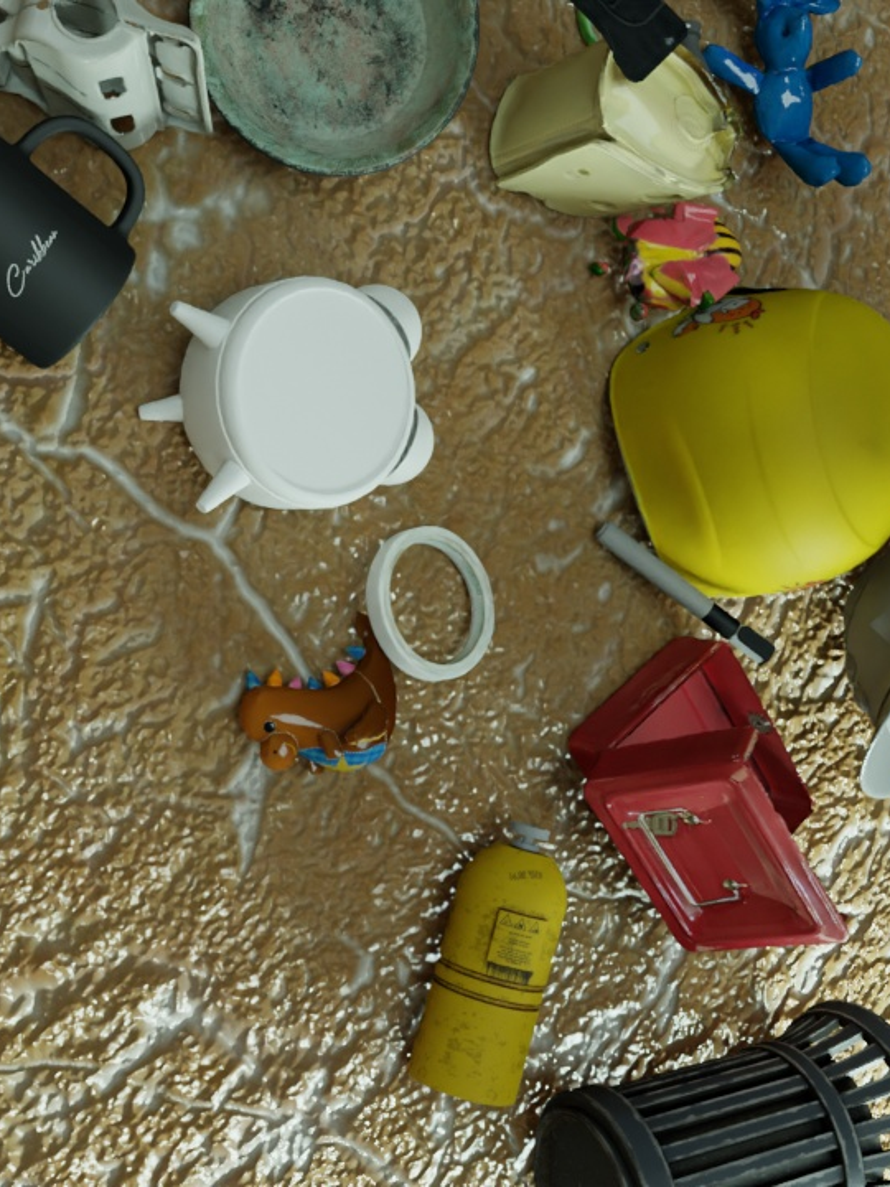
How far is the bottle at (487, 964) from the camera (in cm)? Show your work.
Edge pixels: (530, 826), (459, 1098)
Physical span ≈ 17.4 cm
Apparent span = √((530 − 459)² + (1098 − 826)²) = 281 px
Focal length ≈ 1510 px
Distance = focal length × physical span / apparent span = 1510 × 17.4 / 281 = 93.5 cm
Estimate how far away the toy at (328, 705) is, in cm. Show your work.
Edge pixels: (246, 734), (389, 659)
Physical span ≈ 9.4 cm
Apparent span = √((389 − 246)² + (734 − 659)²) = 161 px
Distance = focal length × physical span / apparent span = 1510 × 9.4 / 161 = 88.2 cm
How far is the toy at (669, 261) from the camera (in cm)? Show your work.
Edge pixels: (619, 272), (740, 245)
Physical span ≈ 8.0 cm
Apparent span = √((740 − 619)² + (272 − 245)²) = 124 px
Distance = focal length × physical span / apparent span = 1510 × 8.0 / 124 = 97.4 cm
